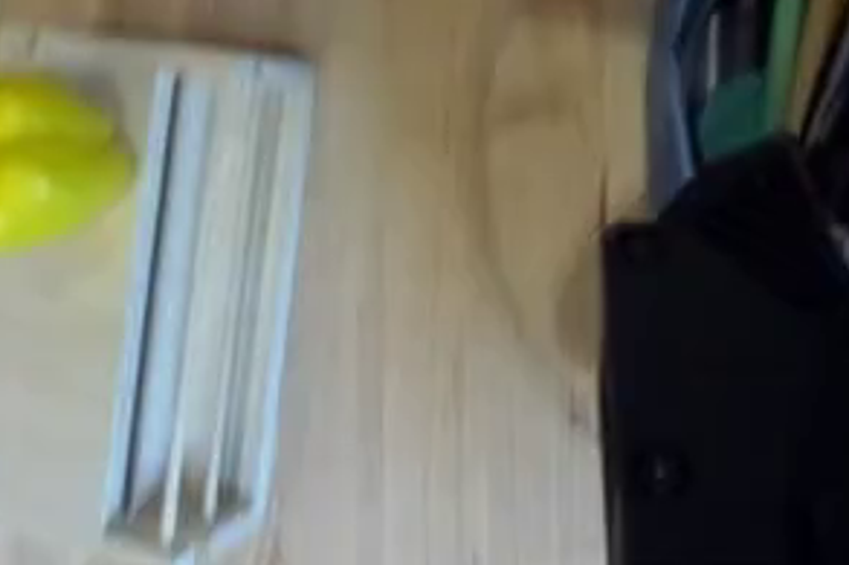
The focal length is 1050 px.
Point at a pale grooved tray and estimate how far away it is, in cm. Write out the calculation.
Position in the image: (114, 441)
Opposite edges: (102, 549), (158, 45)
Apparent size = sqrt((158 - 102)**2 + (549 - 45)**2) = 507 px
Real size ~ 19.1 cm
Distance = focal length * real size / apparent size = 1050 * 19.1 / 507 = 39.6 cm
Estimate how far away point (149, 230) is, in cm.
40.3
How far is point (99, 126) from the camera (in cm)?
38.2
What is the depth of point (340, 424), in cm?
44.3
